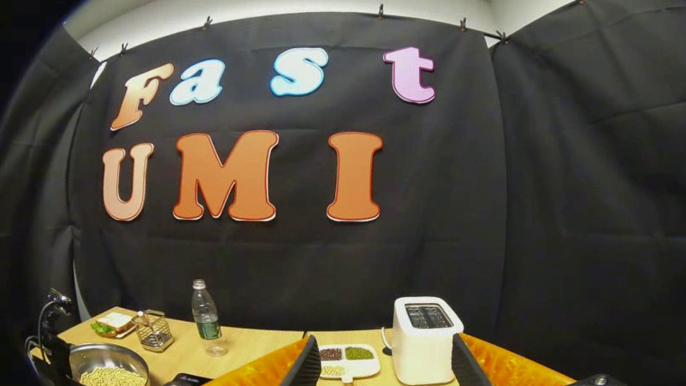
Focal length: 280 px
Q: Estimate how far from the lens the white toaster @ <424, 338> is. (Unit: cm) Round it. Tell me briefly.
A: Looking through the camera, the white toaster @ <424, 338> is about 41cm away.
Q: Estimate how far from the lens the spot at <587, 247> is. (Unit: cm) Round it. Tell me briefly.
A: Looking through the camera, the spot at <587, 247> is about 54cm away.
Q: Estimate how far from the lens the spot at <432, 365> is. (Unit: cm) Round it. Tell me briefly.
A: Looking through the camera, the spot at <432, 365> is about 40cm away.
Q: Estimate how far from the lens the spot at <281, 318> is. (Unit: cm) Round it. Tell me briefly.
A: Looking through the camera, the spot at <281, 318> is about 84cm away.
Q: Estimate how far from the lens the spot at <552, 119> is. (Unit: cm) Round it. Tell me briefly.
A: Looking through the camera, the spot at <552, 119> is about 71cm away.
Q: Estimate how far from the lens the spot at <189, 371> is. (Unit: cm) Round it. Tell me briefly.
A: Looking through the camera, the spot at <189, 371> is about 44cm away.
